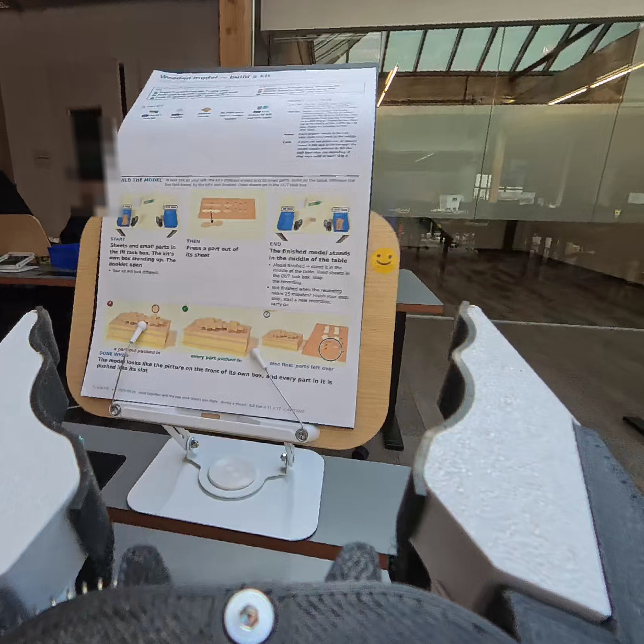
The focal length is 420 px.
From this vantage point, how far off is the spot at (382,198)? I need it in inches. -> Roughly 157.4 in from the viewpoint.
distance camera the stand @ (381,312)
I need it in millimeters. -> Maybe 414 mm.
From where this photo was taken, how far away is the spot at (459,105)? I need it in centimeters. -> Roughly 378.4 cm from the viewpoint.
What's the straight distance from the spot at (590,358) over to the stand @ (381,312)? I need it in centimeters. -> The distance is about 351.1 cm.
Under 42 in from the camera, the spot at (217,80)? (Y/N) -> Y
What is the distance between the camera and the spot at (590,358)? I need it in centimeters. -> It's about 340.4 cm away.
